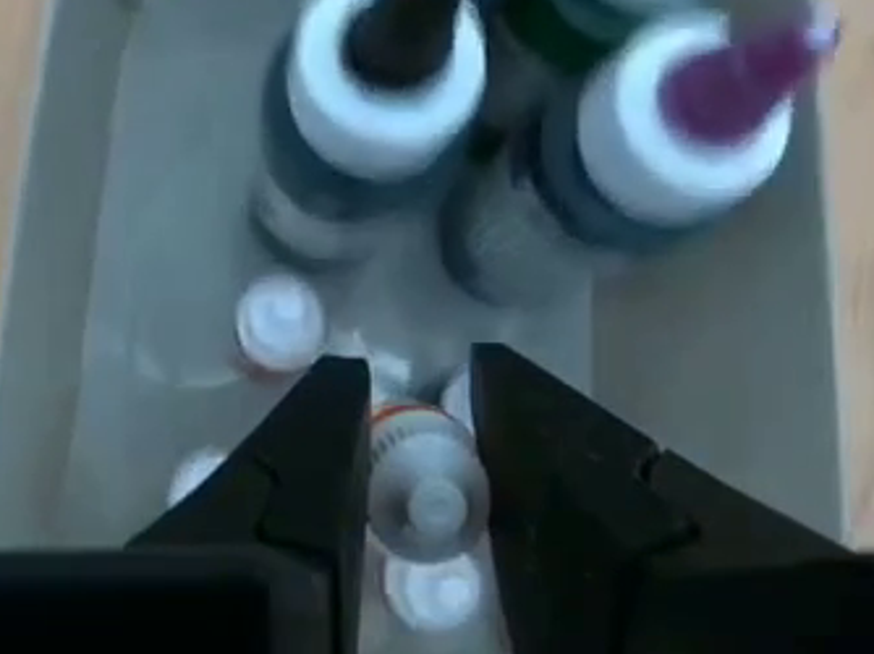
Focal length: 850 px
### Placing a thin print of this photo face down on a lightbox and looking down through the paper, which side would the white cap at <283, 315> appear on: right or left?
right

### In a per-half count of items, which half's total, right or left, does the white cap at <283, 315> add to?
left

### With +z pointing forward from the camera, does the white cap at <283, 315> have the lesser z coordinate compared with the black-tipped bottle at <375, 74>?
no

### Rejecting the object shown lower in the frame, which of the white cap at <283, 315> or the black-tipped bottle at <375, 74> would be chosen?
the black-tipped bottle

